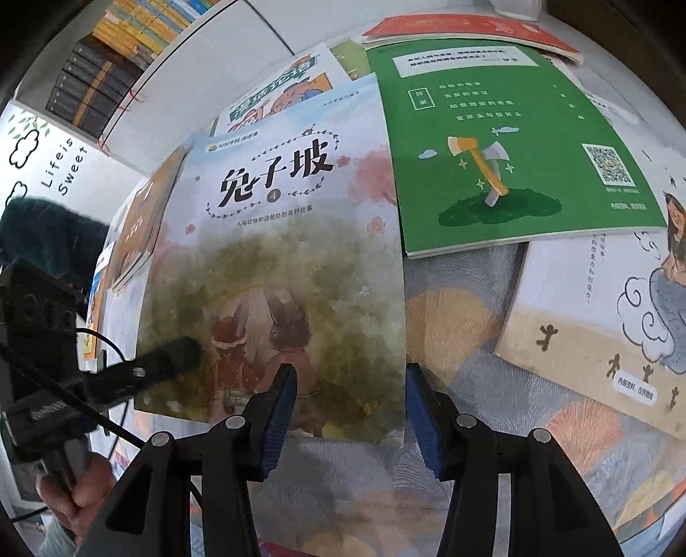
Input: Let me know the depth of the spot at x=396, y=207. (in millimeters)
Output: 129
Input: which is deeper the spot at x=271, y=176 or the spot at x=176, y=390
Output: spot at x=271, y=176
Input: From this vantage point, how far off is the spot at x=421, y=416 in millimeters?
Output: 85
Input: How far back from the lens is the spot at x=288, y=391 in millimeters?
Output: 101
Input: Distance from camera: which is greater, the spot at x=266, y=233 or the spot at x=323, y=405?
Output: spot at x=266, y=233
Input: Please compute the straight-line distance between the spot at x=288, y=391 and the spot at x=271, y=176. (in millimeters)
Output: 151
